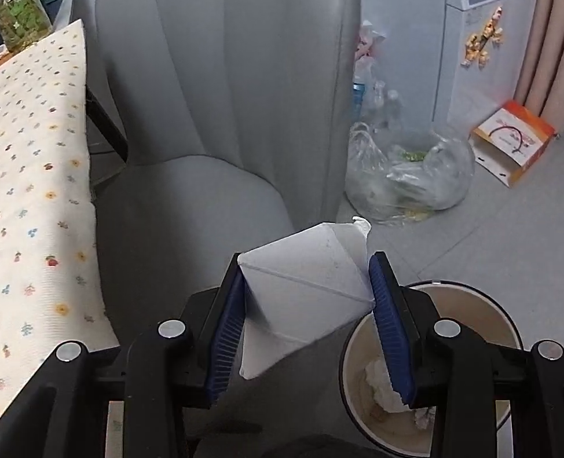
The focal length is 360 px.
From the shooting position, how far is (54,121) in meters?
0.259

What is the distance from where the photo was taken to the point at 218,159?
0.617m

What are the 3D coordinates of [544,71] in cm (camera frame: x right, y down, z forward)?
(86.5, -48.5, 85.0)

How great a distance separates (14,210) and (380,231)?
90.6 centimetres

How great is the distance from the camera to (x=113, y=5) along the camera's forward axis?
436mm

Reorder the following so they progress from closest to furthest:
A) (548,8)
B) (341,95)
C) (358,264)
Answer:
(358,264) < (341,95) < (548,8)

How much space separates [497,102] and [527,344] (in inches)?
30.62

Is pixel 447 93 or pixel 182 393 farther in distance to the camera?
pixel 447 93

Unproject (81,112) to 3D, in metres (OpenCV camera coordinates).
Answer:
(-0.198, -0.105, 0.295)

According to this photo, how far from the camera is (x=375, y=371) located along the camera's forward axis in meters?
0.613

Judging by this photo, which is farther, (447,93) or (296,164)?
(447,93)

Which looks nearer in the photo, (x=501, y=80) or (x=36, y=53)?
(x=36, y=53)

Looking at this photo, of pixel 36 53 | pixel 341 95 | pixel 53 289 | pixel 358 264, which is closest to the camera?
pixel 358 264

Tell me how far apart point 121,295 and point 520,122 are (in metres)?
1.222

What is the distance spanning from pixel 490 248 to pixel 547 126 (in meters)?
0.513

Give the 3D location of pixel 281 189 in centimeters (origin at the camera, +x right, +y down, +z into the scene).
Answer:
(0.0, -5.8, 51.5)

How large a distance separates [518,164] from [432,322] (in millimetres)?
1067

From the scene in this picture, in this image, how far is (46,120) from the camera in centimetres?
26.0

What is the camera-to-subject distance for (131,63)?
19.69 inches

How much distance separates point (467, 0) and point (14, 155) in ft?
2.775

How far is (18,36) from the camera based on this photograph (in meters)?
0.381

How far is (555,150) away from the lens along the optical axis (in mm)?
1001

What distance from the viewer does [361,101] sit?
888 mm
